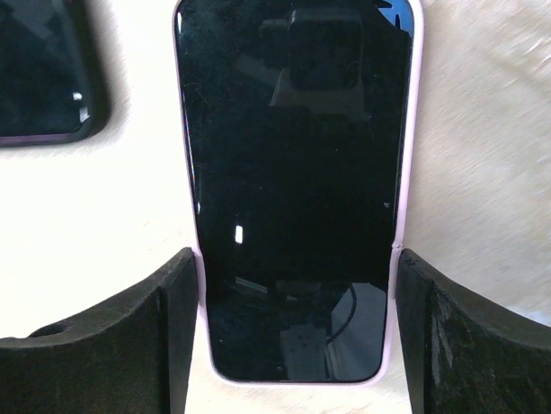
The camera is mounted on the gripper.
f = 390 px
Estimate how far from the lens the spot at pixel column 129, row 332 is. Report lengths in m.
It's roughly 0.084 m from the lens.
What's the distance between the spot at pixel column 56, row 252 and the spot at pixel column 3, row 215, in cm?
I get 2.6 cm.
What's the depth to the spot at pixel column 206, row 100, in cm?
Roughly 13.1 cm from the viewpoint.
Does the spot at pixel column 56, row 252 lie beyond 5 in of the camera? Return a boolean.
True
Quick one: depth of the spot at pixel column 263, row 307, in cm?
I'd say 15.5 cm.
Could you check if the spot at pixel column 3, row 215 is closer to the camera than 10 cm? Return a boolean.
False
